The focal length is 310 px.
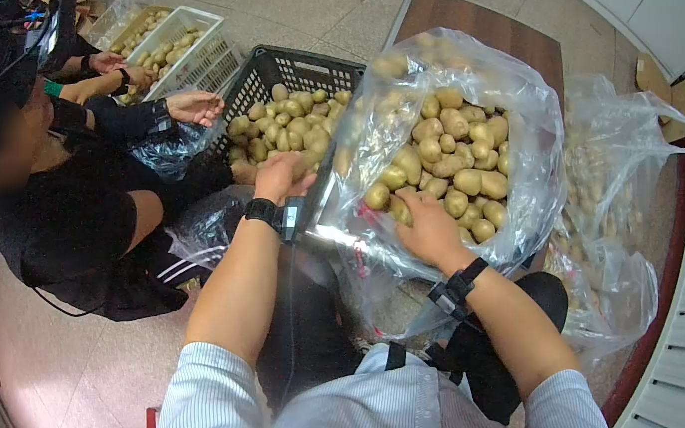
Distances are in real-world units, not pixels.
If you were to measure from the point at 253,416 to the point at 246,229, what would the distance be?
0.243 m

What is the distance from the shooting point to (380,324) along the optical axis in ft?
2.748

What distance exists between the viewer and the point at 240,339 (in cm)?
31.3

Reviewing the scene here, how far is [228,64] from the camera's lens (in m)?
1.040

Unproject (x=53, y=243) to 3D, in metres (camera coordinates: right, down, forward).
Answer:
(-0.594, 0.052, 0.419)

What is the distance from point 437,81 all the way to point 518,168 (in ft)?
0.753

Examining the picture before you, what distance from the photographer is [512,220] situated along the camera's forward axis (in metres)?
0.503

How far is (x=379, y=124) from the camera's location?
579 millimetres

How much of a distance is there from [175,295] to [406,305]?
615 mm

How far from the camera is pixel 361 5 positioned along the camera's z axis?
117.4cm

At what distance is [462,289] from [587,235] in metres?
0.597

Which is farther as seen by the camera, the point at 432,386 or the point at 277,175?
the point at 277,175

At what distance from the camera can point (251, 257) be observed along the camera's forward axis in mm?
367

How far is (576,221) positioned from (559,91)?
0.392m

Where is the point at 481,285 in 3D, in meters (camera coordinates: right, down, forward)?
(0.188, 0.093, 0.374)

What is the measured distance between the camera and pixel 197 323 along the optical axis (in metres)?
0.306

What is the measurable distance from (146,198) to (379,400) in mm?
494

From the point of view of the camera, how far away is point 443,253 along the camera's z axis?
1.434 feet

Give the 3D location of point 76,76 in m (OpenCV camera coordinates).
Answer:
(-0.928, -0.519, 0.699)
